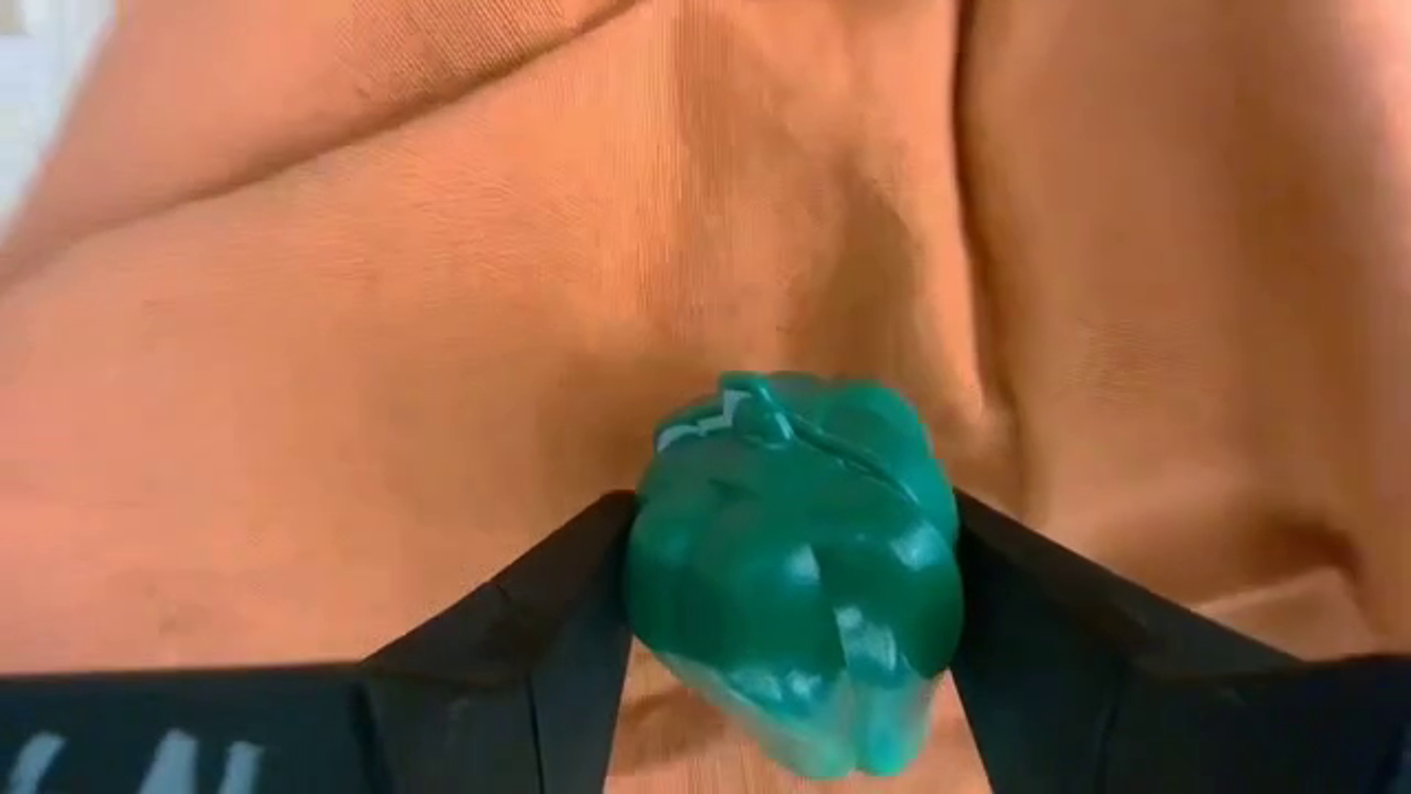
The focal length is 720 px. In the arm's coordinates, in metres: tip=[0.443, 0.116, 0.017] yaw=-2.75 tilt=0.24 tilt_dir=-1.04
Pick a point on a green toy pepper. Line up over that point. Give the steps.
Green toy pepper: at (796, 567)
Spot straight below the gripper: (790, 518)
Gap right in the picture ≈ -0.001 m
Gap up in the picture ≈ 0.004 m
Picture right, in the arm's axes = (cos(yaw), sin(yaw)) = (cos(-2.75), sin(-2.75)) = (-0.924, -0.382)
Picture up, in the arm's axes = (-sin(yaw), cos(yaw)) = (0.382, -0.924)
Move = gap right * picture right + gap up * picture up = -0.001 * (-0.924, -0.382) + 0.004 * (0.382, -0.924) = (0.002, -0.003) m
Target = tip + move = (0.443, 0.116) + (0.002, -0.003) = (0.445, 0.113) m
Distance to move = sqrt(0.002^2 + (-0.003)^2) = 0.004 m
Already lined up (within 0.02 m)? 0.004 < 0.02, so yes
